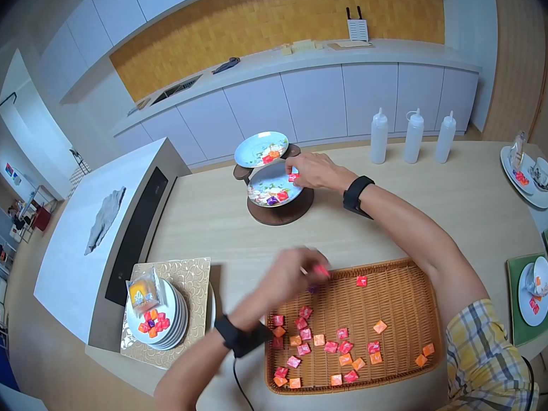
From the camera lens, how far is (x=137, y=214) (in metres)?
0.60

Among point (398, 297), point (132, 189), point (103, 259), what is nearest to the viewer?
point (398, 297)

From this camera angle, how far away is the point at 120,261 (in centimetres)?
51.2

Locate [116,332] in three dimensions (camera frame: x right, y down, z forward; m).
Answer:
(-0.437, 0.346, 0.408)

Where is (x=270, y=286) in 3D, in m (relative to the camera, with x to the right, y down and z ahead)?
(-0.005, 0.113, 0.290)

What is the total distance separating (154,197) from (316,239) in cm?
56.7

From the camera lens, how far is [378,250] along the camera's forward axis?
0.46 meters

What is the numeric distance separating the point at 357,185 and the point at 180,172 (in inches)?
30.31

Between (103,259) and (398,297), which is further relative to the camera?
(103,259)

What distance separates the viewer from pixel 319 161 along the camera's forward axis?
40.7 cm

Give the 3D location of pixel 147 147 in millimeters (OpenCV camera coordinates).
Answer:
(-501, -230, 738)

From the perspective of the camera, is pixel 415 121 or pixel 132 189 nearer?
pixel 415 121

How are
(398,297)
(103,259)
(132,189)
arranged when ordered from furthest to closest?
(132,189)
(103,259)
(398,297)

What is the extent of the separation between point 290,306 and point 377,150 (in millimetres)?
489

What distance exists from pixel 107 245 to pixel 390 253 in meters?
0.77

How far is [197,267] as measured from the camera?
507 mm

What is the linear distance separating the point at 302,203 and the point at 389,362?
1.480ft

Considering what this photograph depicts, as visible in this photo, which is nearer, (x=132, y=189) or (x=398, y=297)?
(x=398, y=297)

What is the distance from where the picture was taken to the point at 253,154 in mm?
574

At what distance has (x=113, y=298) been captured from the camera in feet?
1.45

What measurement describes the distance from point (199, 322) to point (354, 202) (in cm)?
40.5

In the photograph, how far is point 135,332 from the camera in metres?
0.39

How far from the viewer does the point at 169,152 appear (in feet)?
2.62
